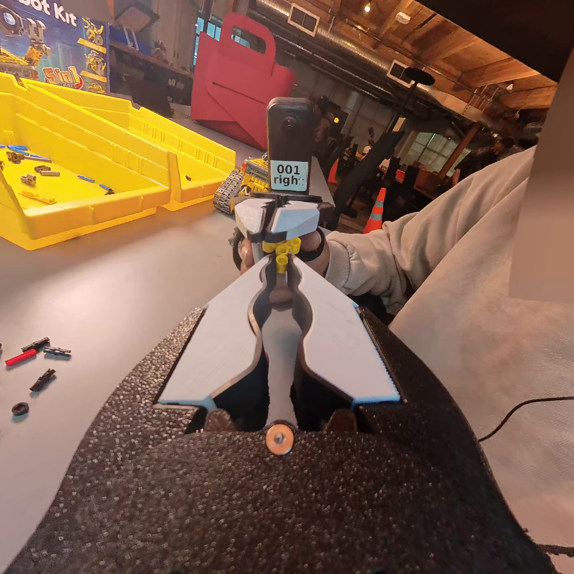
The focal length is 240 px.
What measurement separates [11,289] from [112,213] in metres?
0.134

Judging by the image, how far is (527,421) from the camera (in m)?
0.158

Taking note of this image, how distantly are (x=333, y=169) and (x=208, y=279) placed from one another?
4.849 metres

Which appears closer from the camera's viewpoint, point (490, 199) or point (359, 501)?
point (359, 501)

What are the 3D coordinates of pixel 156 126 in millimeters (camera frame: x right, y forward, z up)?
(-303, 558, 372)

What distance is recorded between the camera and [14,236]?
9.82 inches

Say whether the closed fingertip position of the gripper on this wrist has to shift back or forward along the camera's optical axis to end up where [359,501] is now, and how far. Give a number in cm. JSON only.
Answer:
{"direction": "back", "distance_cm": 10.9}

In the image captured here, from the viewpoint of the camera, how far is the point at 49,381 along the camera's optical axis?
176 mm

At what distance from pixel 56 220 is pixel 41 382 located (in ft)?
0.559

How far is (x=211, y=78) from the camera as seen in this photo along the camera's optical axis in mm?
823

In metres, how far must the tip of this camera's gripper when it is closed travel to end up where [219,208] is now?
0.413

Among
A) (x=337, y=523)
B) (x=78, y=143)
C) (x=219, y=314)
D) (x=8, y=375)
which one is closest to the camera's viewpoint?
(x=337, y=523)

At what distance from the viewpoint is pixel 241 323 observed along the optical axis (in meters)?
0.089

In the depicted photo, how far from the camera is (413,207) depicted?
3407mm

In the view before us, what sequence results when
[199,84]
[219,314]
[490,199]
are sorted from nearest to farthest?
[219,314] < [490,199] < [199,84]

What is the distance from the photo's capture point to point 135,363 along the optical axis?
0.685 ft

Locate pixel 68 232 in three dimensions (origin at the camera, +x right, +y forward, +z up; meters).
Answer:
(-0.256, 0.282, 0.064)

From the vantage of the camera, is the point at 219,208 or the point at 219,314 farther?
the point at 219,208

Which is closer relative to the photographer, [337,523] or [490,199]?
[337,523]

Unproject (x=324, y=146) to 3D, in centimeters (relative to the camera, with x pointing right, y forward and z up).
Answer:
(55.2, 351.8, 205.0)

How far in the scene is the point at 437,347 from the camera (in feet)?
0.788

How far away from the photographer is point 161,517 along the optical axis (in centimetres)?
4.1

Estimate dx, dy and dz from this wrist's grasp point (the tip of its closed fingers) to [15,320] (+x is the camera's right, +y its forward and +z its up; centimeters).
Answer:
(-22.6, 4.7, -4.2)

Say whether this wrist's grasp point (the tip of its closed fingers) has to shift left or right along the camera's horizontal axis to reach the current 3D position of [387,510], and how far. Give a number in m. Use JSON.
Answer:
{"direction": "right", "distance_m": 0.018}

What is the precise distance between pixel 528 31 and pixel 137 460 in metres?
4.874

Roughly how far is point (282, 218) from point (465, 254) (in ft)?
0.736

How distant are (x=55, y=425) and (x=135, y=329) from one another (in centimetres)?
9.0
